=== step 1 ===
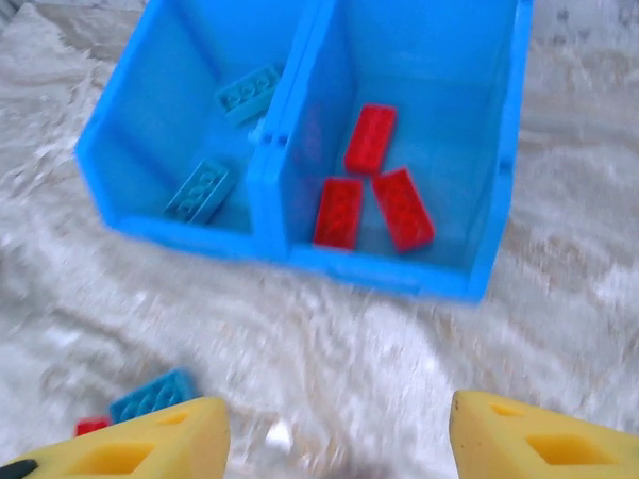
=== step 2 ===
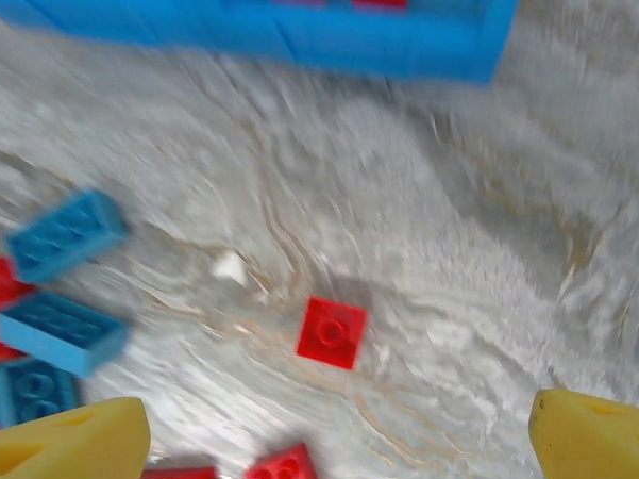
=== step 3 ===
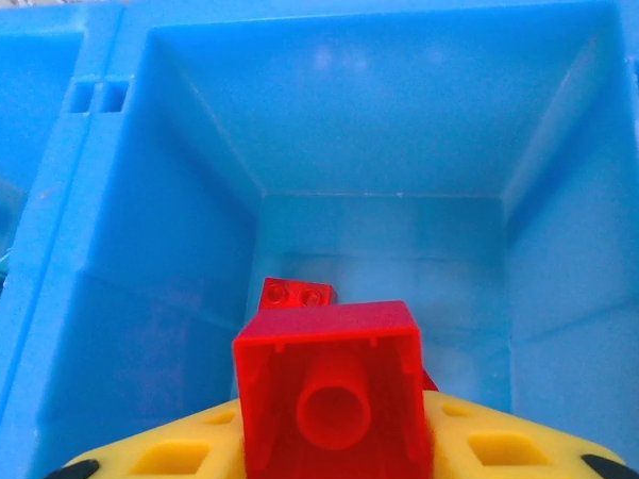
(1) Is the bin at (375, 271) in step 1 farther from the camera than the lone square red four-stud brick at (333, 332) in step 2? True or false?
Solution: true
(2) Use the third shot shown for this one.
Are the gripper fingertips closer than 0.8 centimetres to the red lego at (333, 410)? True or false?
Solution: false
